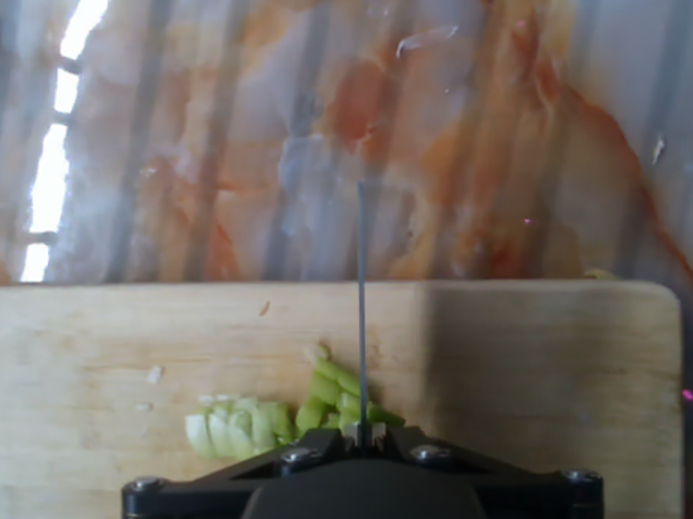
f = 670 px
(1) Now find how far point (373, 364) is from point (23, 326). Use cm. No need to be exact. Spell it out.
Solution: seventeen centimetres
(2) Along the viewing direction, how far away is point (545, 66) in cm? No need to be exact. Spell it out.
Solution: thirty centimetres
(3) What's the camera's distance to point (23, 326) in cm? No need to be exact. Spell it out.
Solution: thirty-four centimetres
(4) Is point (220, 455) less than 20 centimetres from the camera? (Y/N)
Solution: N
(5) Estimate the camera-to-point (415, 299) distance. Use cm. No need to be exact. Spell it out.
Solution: thirty centimetres
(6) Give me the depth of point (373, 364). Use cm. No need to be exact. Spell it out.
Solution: thirty centimetres
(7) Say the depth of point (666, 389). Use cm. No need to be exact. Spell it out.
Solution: twenty-eight centimetres
